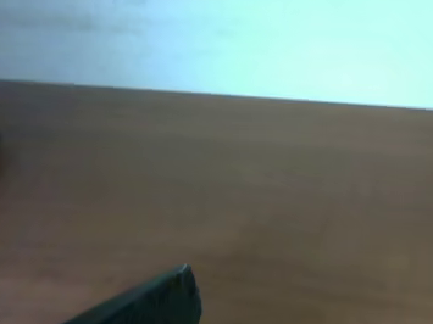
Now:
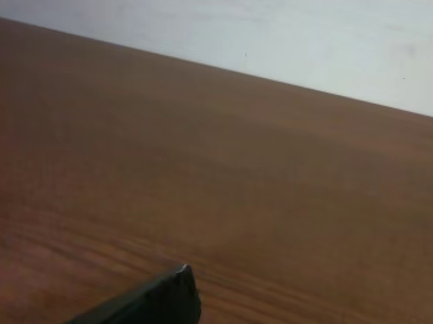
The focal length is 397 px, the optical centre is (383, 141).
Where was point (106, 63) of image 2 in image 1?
[134, 110]
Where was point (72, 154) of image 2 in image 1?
[135, 201]
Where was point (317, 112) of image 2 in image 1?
[323, 124]
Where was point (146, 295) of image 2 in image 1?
on the gripper
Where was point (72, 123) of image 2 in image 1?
[125, 174]
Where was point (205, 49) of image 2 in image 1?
[215, 81]
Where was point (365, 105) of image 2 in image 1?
[363, 108]
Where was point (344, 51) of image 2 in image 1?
[337, 65]
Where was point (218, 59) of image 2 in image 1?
[228, 87]
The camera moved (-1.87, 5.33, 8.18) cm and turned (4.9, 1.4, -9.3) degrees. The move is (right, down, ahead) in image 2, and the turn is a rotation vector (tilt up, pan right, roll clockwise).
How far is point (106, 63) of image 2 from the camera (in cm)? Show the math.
In image 1: (134, 110)
Lens distortion: small
With the camera's turn undone = (134, 110) rotated by (-4.9, -1.4, 9.3) degrees = (128, 103)
Disparity in y = 103 - 63 = 40 px
Pixels from centre = 103 - 141 = -38 px
Depth = (focal length × move down - pixels from centre × move ahead) / disparity = (397 × 5.33 - (-38) × 8.18) / 40 = (2116.01 - (-310.84)) / 40 = 2426.85 / 40 = 60.7 cm
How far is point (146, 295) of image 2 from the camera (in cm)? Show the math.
In image 1: it moves with the camera, so can't triangulate
Depth by eye ≈ 7.5 cm
